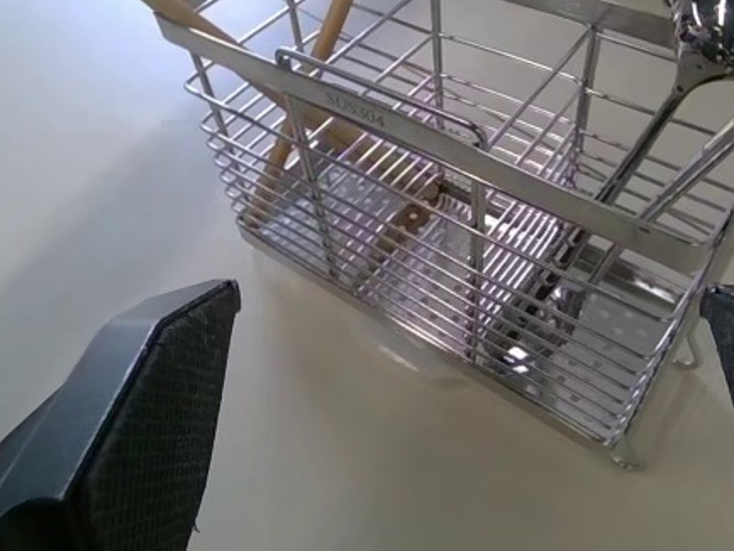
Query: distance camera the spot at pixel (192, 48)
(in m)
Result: 0.246 meters
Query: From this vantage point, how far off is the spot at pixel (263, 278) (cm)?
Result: 33.4 centimeters
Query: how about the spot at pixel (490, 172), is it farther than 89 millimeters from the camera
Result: Yes
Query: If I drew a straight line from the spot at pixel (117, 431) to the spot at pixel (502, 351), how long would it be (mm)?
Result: 236 millimeters
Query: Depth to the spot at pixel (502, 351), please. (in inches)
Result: 11.2 inches
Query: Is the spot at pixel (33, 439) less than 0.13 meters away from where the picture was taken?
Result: Yes
